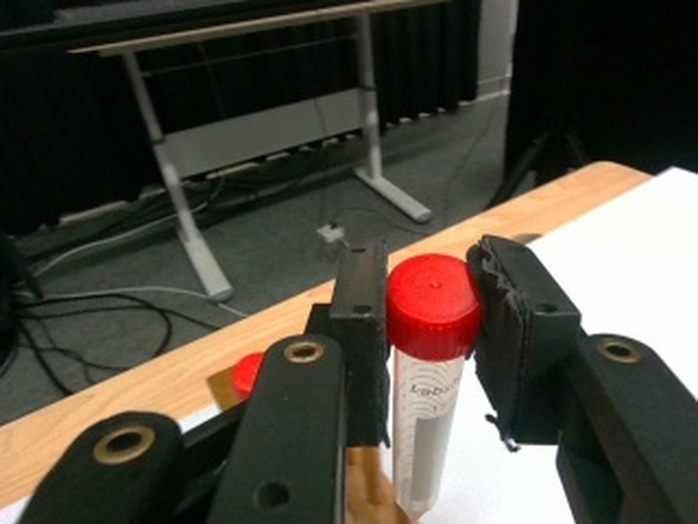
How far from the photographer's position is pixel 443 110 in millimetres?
2542

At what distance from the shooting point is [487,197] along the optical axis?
5.827 feet

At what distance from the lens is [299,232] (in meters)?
1.727

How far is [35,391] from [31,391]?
11 millimetres

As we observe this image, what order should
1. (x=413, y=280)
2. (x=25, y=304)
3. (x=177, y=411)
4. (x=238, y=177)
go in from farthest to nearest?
(x=238, y=177), (x=25, y=304), (x=177, y=411), (x=413, y=280)

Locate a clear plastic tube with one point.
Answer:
(422, 429)

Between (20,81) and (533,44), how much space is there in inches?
65.47

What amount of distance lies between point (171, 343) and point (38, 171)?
969 mm

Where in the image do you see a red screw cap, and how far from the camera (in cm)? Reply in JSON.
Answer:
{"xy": [432, 306], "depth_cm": 8.7}

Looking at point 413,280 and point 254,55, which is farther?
point 254,55

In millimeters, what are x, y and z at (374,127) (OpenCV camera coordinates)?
(99, -509, 1799)

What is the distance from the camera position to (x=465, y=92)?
2548 millimetres

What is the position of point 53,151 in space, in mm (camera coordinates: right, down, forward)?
(-1067, -401, 1806)

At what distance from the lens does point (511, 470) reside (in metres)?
0.283

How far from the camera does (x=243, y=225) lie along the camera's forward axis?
5.949ft

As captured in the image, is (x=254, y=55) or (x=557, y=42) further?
(x=254, y=55)

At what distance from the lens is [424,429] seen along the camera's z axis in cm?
11.4

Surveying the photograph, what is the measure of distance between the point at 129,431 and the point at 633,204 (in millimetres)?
579

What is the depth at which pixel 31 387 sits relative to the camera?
4.153 ft
